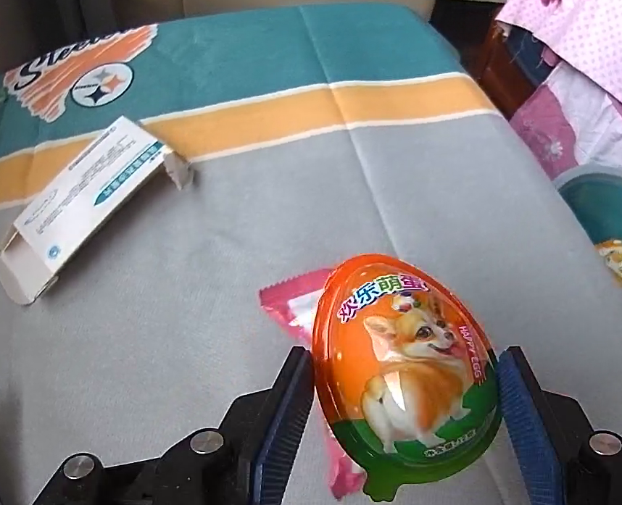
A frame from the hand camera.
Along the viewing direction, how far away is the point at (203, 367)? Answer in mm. 221
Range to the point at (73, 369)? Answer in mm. 217
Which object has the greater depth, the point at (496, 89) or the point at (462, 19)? point at (462, 19)
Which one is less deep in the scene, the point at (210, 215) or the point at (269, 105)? point at (210, 215)
